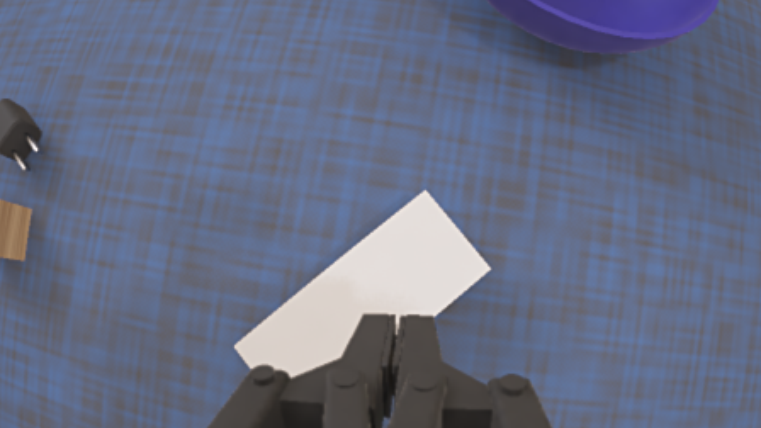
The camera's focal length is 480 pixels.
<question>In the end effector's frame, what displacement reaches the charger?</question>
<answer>Move the gripper 22.7 centimeters to the left, 4.8 centimeters up and 10.4 centimeters forward.</answer>
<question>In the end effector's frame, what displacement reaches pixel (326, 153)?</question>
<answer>Move the gripper 4.7 centimeters to the left, 1.6 centimeters up and 13.7 centimeters forward.</answer>
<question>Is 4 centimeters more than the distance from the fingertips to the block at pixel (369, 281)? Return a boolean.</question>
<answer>false</answer>
